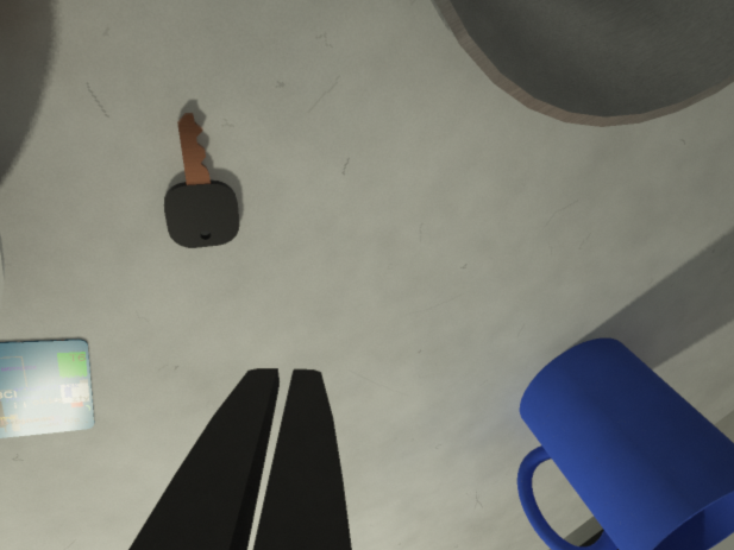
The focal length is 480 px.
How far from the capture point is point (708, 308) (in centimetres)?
35.3

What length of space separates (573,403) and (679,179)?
144 mm

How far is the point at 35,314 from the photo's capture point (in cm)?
18.2

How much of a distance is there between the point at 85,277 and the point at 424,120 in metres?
0.145

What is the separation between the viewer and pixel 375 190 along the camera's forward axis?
202 millimetres

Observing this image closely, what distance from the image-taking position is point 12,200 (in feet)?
0.516

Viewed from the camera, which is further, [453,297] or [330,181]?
[453,297]

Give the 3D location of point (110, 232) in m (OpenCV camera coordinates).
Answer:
(-0.094, -0.016, 0.174)

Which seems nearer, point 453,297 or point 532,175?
point 532,175

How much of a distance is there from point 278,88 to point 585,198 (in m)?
0.167

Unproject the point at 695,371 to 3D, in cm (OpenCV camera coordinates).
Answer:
(27.7, 8.1, 40.6)

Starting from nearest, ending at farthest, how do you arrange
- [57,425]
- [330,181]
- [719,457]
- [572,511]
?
[330,181]
[57,425]
[719,457]
[572,511]

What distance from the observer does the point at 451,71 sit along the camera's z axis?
184 millimetres

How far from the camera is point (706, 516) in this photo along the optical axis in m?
0.301

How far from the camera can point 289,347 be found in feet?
0.774

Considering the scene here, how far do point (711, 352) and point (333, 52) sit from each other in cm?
40.0

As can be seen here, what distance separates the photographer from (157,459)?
0.816 ft

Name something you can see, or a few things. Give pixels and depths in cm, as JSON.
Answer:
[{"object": "key", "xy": [199, 197], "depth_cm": 17.4}, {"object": "mug", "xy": [629, 456], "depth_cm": 26.7}]
